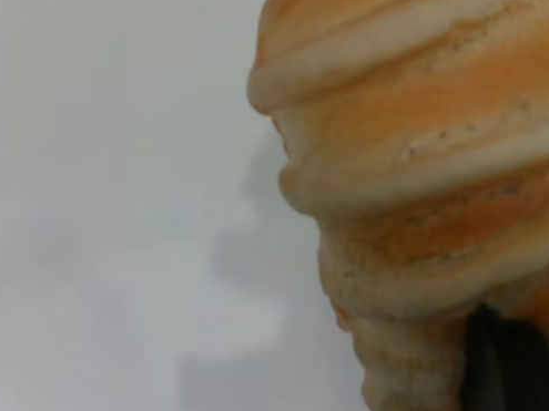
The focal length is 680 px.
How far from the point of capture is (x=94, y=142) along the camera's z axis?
350mm

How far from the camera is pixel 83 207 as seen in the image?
13.61 inches

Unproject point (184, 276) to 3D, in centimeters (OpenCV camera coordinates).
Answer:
(-4.5, 3.5, 33.9)

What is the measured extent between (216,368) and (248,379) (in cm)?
1.7

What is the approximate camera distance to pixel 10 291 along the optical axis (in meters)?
0.342

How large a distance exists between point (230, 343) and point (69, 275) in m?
0.088

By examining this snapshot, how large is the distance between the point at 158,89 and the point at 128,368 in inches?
5.59

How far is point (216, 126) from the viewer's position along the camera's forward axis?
1.143 feet

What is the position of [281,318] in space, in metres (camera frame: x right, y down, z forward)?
(0.003, 0.056, 0.333)

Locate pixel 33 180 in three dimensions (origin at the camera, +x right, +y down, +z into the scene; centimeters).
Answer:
(-12.3, -1.3, 34.9)

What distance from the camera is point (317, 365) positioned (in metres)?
0.329

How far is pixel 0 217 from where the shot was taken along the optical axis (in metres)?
0.347

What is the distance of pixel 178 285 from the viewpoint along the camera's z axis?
0.338m

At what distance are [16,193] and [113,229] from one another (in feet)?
0.177

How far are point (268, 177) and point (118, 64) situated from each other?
0.099m

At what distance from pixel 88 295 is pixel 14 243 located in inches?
1.82

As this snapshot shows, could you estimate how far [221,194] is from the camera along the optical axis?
0.344 metres

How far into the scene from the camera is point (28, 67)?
357mm
